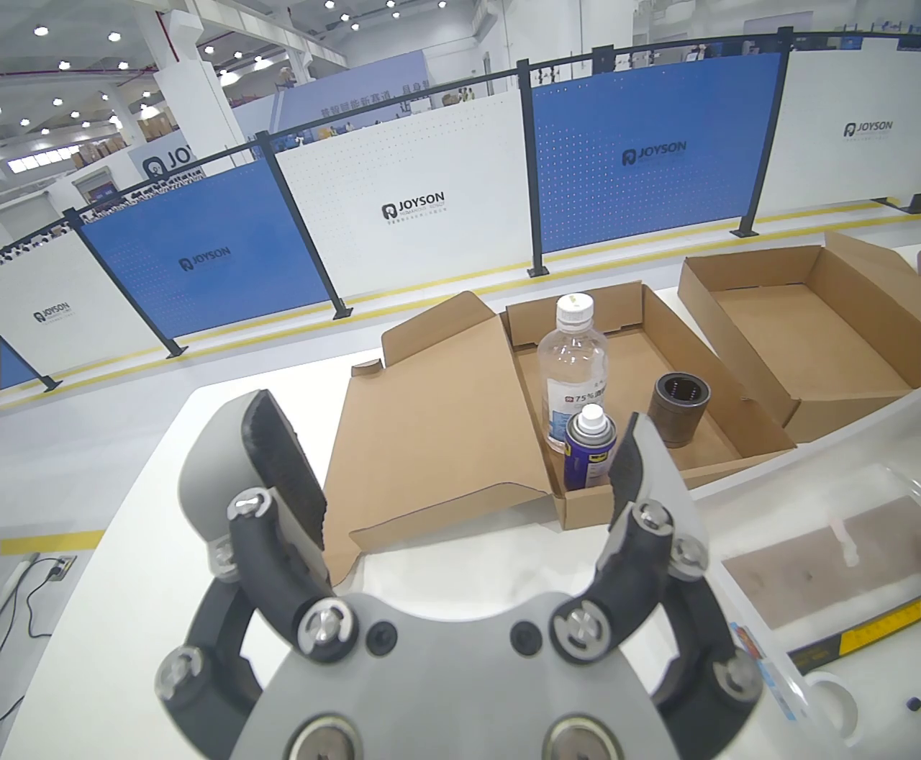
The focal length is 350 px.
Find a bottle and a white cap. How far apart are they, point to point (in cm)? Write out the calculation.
Bottle: pixel (573, 352), depth ≈ 30.7 cm
White cap: pixel (577, 307), depth ≈ 28.4 cm
Gap across the image ≈ 3.5 cm
Depth gap = 30.7 − 28.4 = 2.3 cm
Straight-line distance = √(gap across the image² + depth gap²) = √(3.5² + 2.3²) = 4.2 cm
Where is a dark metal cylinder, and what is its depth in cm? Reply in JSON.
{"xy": [679, 394], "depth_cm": 36.2}
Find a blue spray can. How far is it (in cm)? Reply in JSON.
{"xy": [590, 431], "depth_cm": 29.3}
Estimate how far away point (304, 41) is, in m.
2.021
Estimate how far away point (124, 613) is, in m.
0.358
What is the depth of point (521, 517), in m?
0.358
